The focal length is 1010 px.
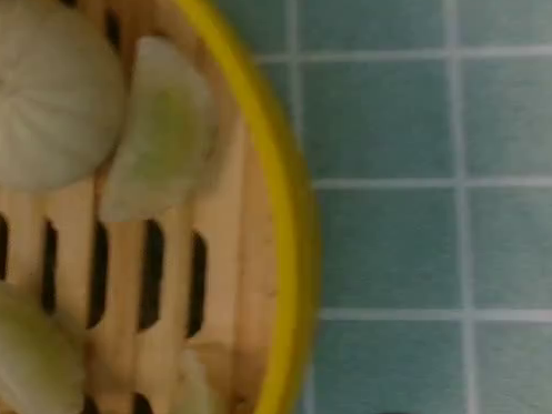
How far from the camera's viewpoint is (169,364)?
0.282m

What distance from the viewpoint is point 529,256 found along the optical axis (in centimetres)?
30.3

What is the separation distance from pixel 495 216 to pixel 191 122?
0.321 ft

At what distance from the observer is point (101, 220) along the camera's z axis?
288 mm

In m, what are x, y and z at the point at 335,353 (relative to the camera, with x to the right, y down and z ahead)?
(0.018, 0.044, 0.304)

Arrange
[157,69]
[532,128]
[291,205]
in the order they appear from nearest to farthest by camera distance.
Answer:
[291,205] → [157,69] → [532,128]

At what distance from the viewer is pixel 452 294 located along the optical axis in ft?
0.994

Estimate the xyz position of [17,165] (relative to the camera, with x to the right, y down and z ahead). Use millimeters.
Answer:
(-65, -10, 252)

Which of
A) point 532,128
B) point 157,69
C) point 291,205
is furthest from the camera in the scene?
point 532,128

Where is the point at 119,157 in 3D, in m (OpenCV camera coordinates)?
(-0.042, -0.013, 0.266)

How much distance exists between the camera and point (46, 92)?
0.812ft

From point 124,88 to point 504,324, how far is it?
0.132 m

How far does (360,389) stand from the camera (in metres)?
0.303

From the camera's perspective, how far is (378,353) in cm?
30.4

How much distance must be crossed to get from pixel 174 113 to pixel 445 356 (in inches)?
4.32

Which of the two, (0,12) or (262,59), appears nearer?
(0,12)

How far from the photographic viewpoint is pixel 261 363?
275 millimetres

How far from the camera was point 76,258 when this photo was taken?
0.924ft

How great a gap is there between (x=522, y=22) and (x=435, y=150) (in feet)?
0.152

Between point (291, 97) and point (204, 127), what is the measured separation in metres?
0.045

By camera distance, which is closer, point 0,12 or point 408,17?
point 0,12

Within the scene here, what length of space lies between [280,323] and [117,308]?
0.197 ft

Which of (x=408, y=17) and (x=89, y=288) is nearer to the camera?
(x=89, y=288)
